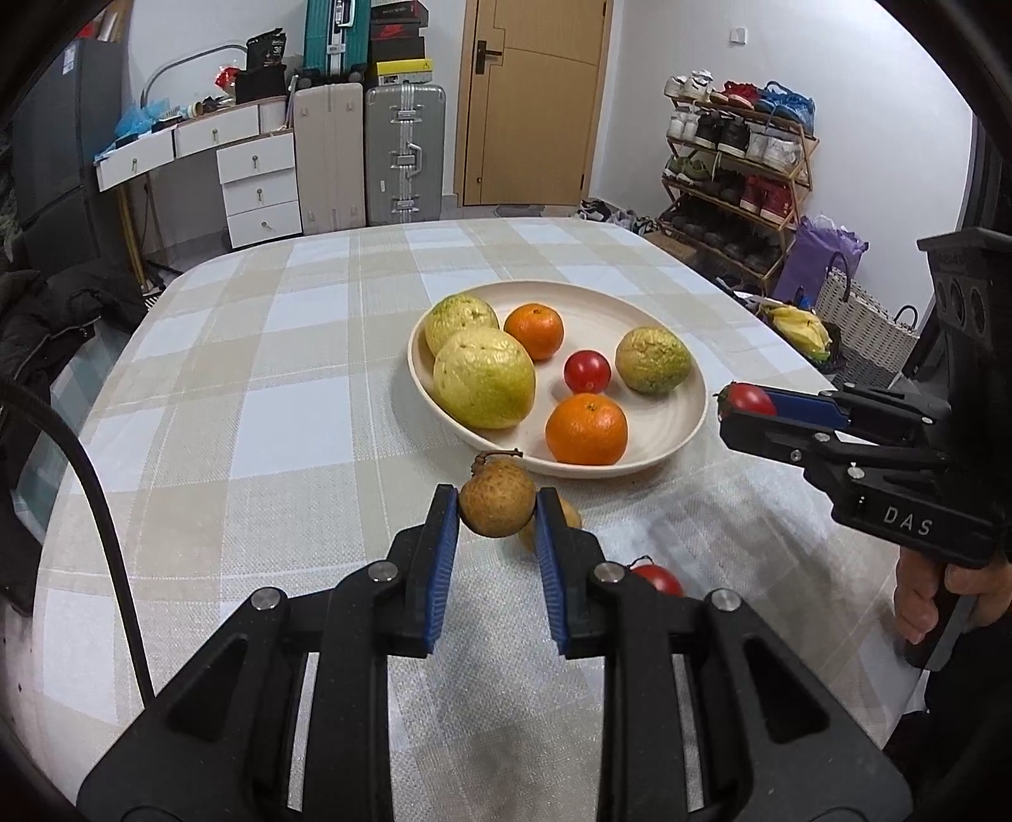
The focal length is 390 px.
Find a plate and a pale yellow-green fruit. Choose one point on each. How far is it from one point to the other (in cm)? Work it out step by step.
Plate: pixel (662, 423), depth ≈ 27.1 cm
Pale yellow-green fruit: pixel (482, 372), depth ≈ 22.2 cm
Offset in the image plane ≈ 13.6 cm
Depth offset = 27.1 - 22.2 = 4.9 cm
Straight-line distance = √(offset in the image plane² + depth offset²) = √(13.6² + 4.9²) = 14.5 cm
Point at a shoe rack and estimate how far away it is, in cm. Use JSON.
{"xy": [796, 181], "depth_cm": 113.1}
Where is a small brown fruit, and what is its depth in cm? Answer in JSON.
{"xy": [497, 497], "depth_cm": 11.6}
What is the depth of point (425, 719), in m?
0.12
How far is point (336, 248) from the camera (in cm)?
47.9
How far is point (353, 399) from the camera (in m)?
0.27
